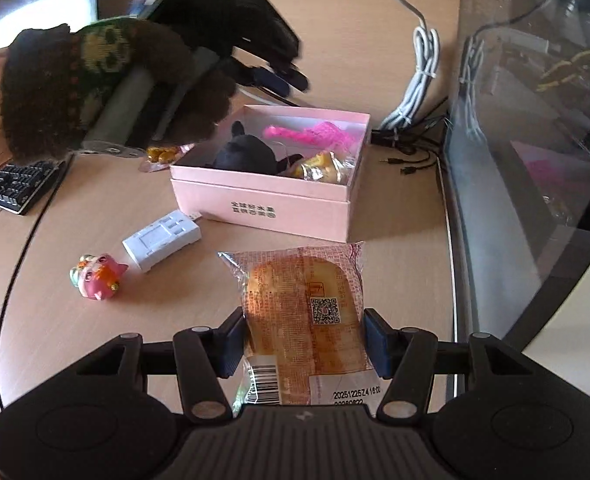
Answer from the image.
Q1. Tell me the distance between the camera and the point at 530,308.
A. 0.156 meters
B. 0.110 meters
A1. B

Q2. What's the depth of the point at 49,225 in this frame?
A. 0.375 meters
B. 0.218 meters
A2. A

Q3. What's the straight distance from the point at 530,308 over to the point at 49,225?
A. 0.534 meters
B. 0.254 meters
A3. A

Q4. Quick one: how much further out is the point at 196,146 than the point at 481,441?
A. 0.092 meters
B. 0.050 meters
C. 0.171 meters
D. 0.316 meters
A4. D

